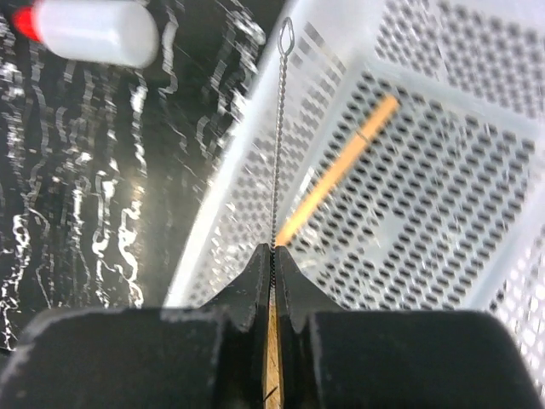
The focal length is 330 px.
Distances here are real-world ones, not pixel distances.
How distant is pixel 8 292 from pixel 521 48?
2.062 ft

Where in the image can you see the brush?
(277, 128)

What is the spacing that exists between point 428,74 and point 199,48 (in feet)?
0.722

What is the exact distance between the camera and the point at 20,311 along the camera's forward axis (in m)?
0.459

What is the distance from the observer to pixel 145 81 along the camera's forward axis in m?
0.360

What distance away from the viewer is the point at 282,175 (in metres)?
0.295

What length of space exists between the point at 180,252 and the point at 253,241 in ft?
0.352

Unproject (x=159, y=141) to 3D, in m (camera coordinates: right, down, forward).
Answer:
(-0.127, -0.073, 0.364)

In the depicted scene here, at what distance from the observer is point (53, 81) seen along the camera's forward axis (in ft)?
1.289

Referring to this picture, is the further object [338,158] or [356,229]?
[356,229]

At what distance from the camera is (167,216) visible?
375 millimetres

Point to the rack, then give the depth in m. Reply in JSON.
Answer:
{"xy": [443, 94], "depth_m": 0.276}

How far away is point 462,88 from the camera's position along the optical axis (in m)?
0.260

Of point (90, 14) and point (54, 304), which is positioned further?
point (54, 304)

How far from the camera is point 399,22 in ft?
0.747

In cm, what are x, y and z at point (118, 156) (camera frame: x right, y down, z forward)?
(-18.1, -6.0, 38.1)

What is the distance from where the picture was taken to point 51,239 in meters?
0.426

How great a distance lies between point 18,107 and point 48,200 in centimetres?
12.1

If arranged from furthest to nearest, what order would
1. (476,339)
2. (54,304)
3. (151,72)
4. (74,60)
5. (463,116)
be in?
(54,304), (74,60), (151,72), (463,116), (476,339)
